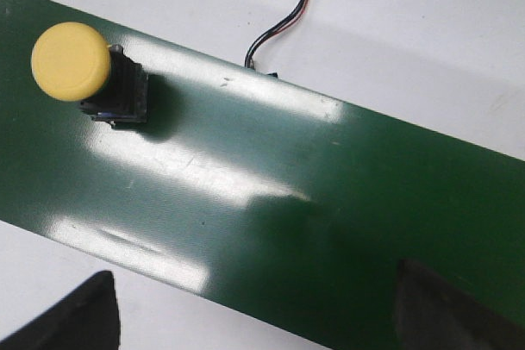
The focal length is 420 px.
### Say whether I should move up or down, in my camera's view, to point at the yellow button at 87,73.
up

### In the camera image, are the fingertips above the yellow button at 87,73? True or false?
false

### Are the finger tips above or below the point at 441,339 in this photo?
above

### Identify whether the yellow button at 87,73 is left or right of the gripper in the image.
left

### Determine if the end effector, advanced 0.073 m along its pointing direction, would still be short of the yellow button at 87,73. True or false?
true

